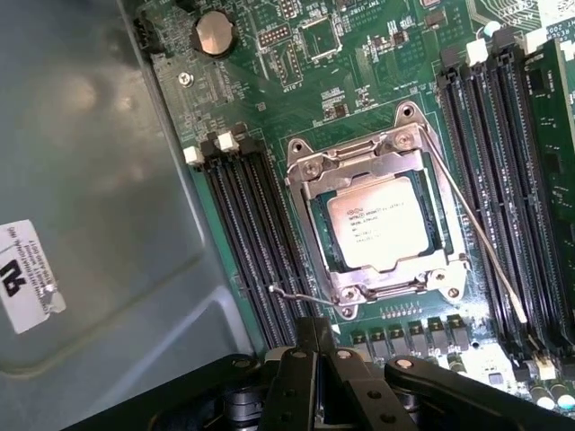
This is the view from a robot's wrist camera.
Which is closer to where the photo was taken from, the spot at pixel (92, 74) or the spot at pixel (353, 323)? The spot at pixel (92, 74)
Which is closer to where the photo was taken from, the spot at pixel (345, 30) or the spot at pixel (90, 242)? The spot at pixel (90, 242)
Which is closer to where the photo was taken from, the spot at pixel (285, 104) or the spot at pixel (109, 210)? The spot at pixel (109, 210)
The spot at pixel (66, 94) is how far from the camera? Use cm. 13.6 centimeters
The spot at pixel (109, 210) is how far from the spot at pixel (90, 242)? Use cm. 1.8 centimeters
Estimate the distance that separates the spot at pixel (345, 30) and the spot at pixel (66, 94). Use cm. 12.5 centimeters
